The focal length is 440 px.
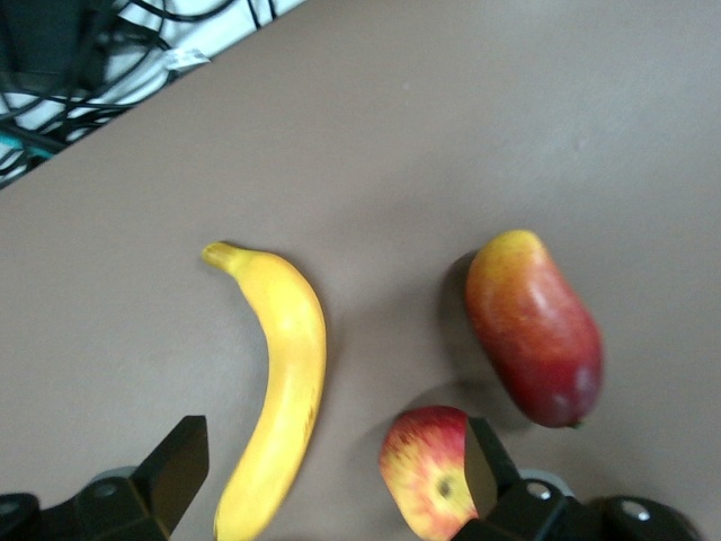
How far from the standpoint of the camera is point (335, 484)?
292 mm

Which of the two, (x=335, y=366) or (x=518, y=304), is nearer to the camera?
(x=518, y=304)

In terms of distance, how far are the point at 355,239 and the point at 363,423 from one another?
0.124 metres

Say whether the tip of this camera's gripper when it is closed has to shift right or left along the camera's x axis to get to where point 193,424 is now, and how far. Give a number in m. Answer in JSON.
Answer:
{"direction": "left", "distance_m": 0.045}

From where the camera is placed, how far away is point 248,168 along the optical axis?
30.1 cm

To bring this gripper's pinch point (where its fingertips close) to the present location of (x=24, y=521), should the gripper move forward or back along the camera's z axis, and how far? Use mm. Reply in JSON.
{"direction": "back", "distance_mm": 70}

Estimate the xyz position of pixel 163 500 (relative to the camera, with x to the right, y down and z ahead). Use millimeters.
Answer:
(-55, 61, 118)

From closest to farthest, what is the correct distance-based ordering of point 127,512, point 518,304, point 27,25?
1. point 127,512
2. point 518,304
3. point 27,25

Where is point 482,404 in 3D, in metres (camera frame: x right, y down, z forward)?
(0.081, 0.087, 0.296)

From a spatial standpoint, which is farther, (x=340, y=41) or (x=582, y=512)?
(x=340, y=41)

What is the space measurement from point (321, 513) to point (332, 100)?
0.925 feet

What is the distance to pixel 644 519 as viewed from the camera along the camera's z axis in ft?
0.304

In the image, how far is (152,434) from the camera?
291 mm

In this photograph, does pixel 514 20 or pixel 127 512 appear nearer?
pixel 127 512

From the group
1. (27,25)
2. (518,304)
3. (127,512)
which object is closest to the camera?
(127,512)

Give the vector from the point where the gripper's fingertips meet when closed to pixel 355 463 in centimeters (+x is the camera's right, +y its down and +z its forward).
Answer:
(0.4, 6.5, 12.9)

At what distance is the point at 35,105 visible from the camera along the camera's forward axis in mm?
275

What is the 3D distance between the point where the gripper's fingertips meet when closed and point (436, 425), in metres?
0.096

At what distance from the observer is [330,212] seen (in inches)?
11.80

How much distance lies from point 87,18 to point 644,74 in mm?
384

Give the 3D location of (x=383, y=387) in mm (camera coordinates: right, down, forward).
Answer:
(13, 76, 295)

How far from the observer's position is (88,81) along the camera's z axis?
296mm

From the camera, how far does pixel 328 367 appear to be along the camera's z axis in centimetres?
29.5

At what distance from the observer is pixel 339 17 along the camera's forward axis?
12.07 inches

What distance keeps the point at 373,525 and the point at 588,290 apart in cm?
21.7

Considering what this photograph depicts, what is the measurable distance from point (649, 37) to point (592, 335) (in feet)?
0.737

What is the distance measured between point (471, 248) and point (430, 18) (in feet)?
0.544
